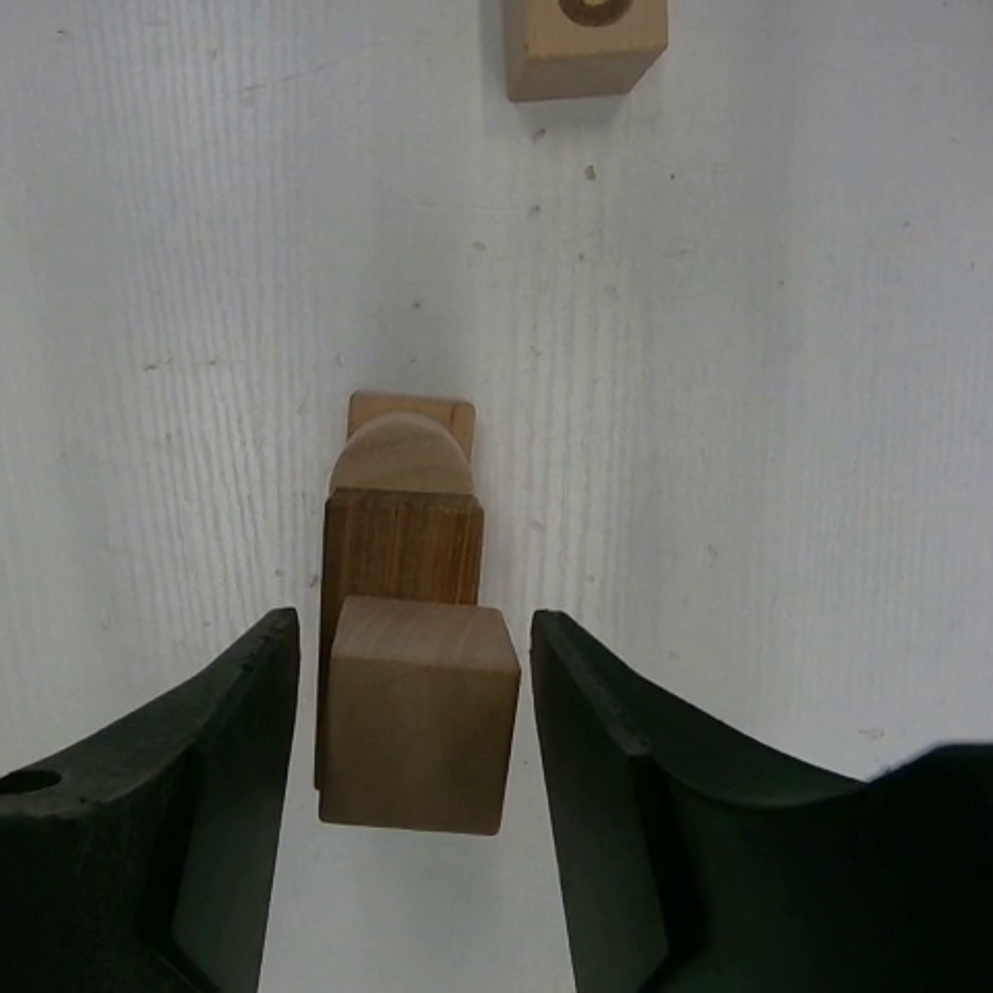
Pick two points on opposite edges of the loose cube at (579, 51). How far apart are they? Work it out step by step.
True size ≈ 3.4 cm
Endpoints: (505, 51), (665, 51)
Size in the image = 665 - 505 = 160 px
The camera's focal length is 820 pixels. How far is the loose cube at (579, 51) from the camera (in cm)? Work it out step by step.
Distance = focal length × true size / size in the image = 820 × 3.4 / 160 = 17.4 cm
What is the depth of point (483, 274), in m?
0.198
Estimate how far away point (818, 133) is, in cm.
19.5
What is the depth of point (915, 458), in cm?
21.0
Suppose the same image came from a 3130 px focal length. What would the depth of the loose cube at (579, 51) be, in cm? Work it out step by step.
Distance = focal length × true size / size in the image = 3130 × 3.4 / 160 = 66.5 cm
